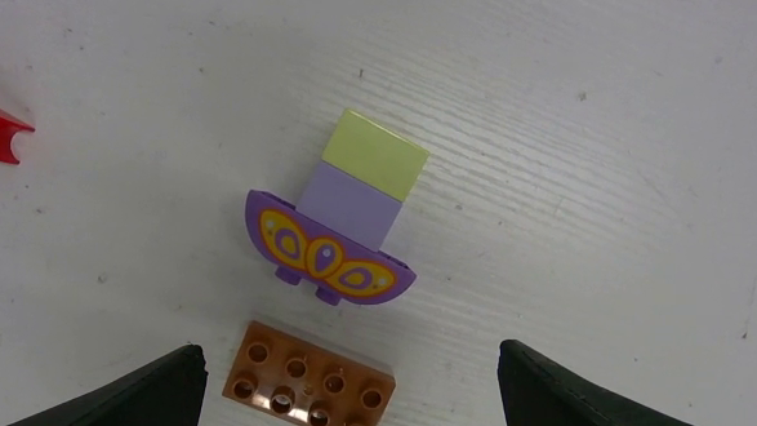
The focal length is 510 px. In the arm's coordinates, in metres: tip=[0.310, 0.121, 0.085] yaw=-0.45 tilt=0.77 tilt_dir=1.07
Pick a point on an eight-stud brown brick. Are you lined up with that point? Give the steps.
Eight-stud brown brick: pixel (308, 400)
Where the gripper would land if it went straight down: (350, 319)
Error right in the image: about -0.018 m
Error up in the image: about -0.031 m
Image right, in the arm's axes = (cos(yaw), sin(yaw)) = (cos(-0.45), sin(-0.45)) = (0.900, -0.435)
Image up, in the arm's axes = (-sin(yaw), cos(yaw)) = (0.435, 0.900)
Move = error right * image right + error up * image up = -0.018 * (0.900, -0.435) + (-0.031) * (0.435, 0.900) = (-0.030, -0.020) m
Target = tip + move = (0.310, 0.121) + (-0.030, -0.020) = (0.280, 0.101) m
Length of the move = sqrt((-0.030)^2 + (-0.020)^2) = 0.036 m
Lined up (within 0.02 m)? 0.036 >= 0.02, so no
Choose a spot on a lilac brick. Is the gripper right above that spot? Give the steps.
Lilac brick: pixel (351, 200)
Where the gripper would land if it went straight down: (350, 319)
Error right in the image: about 0.001 m
Error up in the image: about 0.046 m
Image right, in the arm's axes = (cos(yaw), sin(yaw)) = (cos(-0.45), sin(-0.45)) = (0.900, -0.435)
Image up, in the arm's axes = (-sin(yaw), cos(yaw)) = (0.435, 0.900)
Move = error right * image right + error up * image up = 0.001 * (0.900, -0.435) + 0.046 * (0.435, 0.900) = (0.021, 0.041) m
Target = tip + move = (0.310, 0.121) + (0.021, 0.041) = (0.331, 0.162) m
Length of the move = sqrt(0.021^2 + 0.041^2) = 0.046 m
Lined up (within 0.02 m)? 0.046 >= 0.02, so no
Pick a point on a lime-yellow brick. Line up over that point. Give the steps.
Lime-yellow brick: pixel (377, 154)
Where the gripper would land if it went straight down: (350, 319)
Error right in the image: about 0.009 m
Error up in the image: about 0.061 m
Image right, in the arm's axes = (cos(yaw), sin(yaw)) = (cos(-0.45), sin(-0.45)) = (0.900, -0.435)
Image up, in the arm's axes = (-sin(yaw), cos(yaw)) = (0.435, 0.900)
Move = error right * image right + error up * image up = 0.009 * (0.900, -0.435) + 0.061 * (0.435, 0.900) = (0.035, 0.051) m
Target = tip + move = (0.310, 0.121) + (0.035, 0.051) = (0.345, 0.172) m
Length of the move = sqrt(0.035^2 + 0.051^2) = 0.062 m
Lined up already (within 0.02 m)? 0.062 >= 0.02, so no
